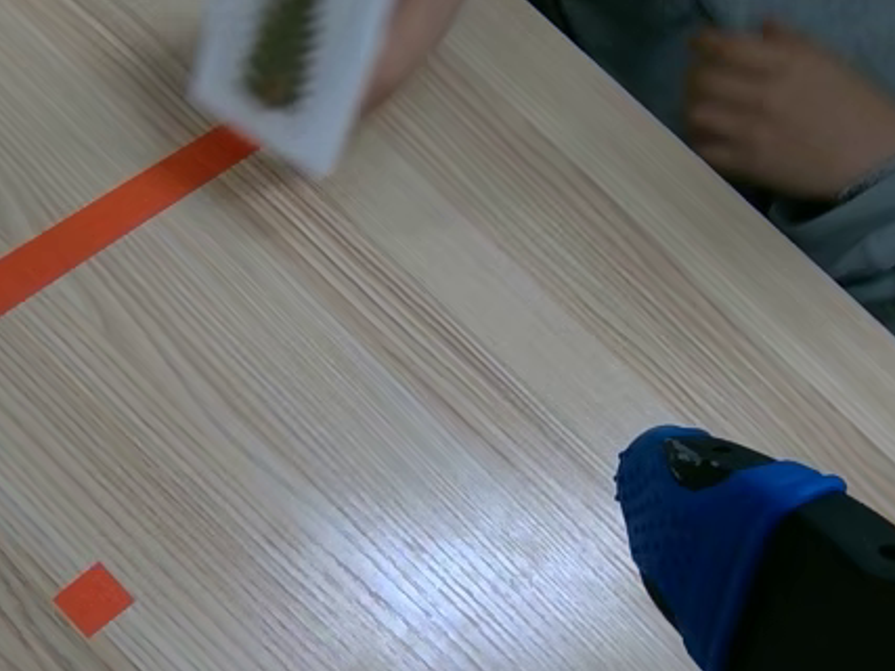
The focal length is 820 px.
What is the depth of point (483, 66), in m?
0.449
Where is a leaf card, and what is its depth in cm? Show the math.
Pixel: (294, 28)
Opposite edges: (206, 8), (372, 58)
Size in the image = √((372 − 206)² + (58 − 8)²) = 173 px
Actual size ≈ 6.8 cm
Depth = focal length × actual size / size in the image = 820 × 6.8 / 173 = 32.2 cm
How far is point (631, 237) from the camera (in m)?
0.430
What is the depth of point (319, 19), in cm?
30.7
